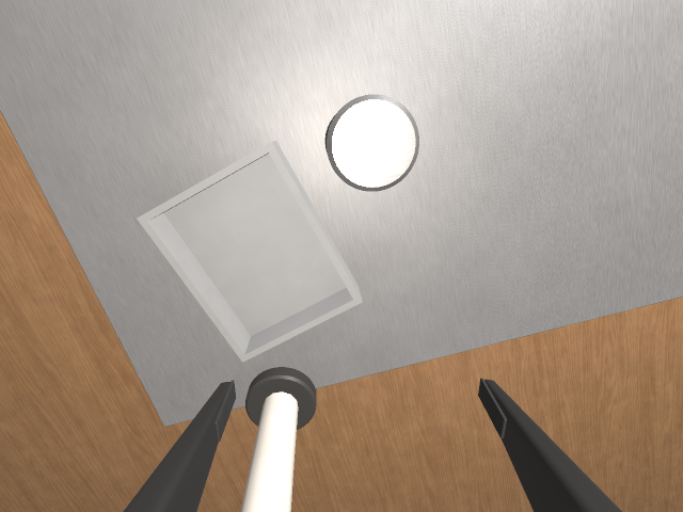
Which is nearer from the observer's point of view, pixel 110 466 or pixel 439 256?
pixel 439 256

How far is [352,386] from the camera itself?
55.74 inches

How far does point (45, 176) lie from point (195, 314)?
212 millimetres

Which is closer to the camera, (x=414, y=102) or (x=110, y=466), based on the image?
(x=414, y=102)

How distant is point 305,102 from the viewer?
38.2 cm

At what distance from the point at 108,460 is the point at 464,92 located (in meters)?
1.782

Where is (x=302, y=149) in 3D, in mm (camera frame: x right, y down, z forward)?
(-41, -112, 396)

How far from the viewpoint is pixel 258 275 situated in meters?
0.435

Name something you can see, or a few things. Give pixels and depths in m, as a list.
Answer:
- can (372, 142): 0.292 m
- tray (254, 253): 0.426 m

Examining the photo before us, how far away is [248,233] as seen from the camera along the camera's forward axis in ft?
1.374

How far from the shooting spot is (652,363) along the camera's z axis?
57.31 inches

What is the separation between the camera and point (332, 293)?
0.448 metres

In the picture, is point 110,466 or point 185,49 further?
point 110,466

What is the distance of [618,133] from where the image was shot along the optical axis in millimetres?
409

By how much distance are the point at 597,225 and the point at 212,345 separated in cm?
48.4

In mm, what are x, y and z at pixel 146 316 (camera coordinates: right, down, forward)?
(-233, 72, 447)

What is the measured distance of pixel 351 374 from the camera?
0.489 meters

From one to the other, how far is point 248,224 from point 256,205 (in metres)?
0.024
